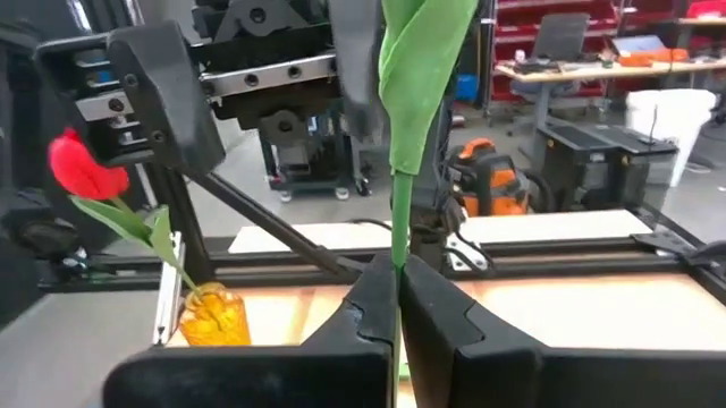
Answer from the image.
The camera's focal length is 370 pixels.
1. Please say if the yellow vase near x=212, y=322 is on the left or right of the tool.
left
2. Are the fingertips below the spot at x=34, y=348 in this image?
no
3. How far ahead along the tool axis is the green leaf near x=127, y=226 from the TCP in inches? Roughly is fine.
6
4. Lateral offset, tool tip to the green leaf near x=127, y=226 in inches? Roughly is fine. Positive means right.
-8
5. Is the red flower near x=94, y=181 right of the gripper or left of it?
left
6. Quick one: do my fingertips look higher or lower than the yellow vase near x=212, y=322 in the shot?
higher
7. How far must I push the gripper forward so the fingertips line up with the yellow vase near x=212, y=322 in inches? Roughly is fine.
9
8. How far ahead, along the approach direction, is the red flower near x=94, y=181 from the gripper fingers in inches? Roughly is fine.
5
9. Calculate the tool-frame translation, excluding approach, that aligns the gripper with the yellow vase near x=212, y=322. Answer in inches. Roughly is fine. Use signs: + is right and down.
[-7, 8]
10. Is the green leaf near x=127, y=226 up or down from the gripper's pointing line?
down
